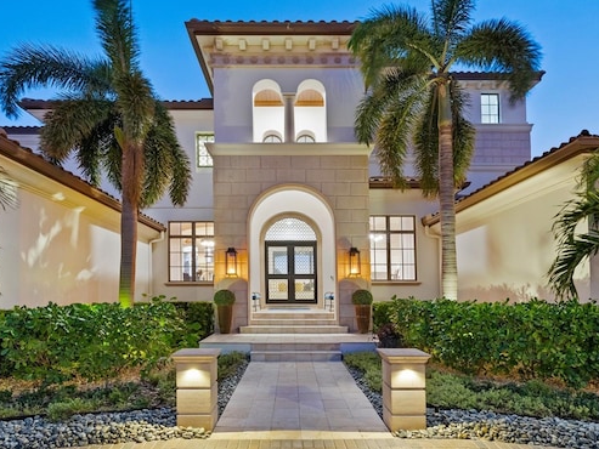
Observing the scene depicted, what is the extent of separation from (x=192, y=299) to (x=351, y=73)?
9745 millimetres

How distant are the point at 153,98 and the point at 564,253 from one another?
8.70 m

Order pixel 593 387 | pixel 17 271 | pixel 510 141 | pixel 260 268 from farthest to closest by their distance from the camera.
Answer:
1. pixel 510 141
2. pixel 260 268
3. pixel 17 271
4. pixel 593 387

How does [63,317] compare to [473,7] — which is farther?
[473,7]

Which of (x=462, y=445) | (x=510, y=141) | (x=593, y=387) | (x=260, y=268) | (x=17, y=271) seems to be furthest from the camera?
(x=510, y=141)

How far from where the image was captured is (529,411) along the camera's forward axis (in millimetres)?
5310

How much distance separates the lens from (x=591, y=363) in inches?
229

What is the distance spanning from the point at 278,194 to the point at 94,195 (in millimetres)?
5192

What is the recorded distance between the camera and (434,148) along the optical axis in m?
11.0

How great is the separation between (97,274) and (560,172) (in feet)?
38.7

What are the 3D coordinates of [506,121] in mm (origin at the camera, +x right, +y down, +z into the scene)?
(9023, -4479, 18755)

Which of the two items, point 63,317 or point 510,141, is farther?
point 510,141

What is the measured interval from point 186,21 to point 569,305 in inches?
444

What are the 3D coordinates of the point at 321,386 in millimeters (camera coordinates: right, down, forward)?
(373, 2772, 7246)

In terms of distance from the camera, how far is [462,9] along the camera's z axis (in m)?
9.28

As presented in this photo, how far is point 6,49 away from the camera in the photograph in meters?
8.89

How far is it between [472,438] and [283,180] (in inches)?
339

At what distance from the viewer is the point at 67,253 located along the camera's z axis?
10373 millimetres

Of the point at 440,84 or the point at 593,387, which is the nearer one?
the point at 593,387

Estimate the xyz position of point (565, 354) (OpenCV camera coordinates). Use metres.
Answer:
(3.67, 1.80, 5.89)

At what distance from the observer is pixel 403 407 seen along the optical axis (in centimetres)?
505

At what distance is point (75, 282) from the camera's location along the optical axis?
10833 millimetres

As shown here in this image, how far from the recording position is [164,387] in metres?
6.28
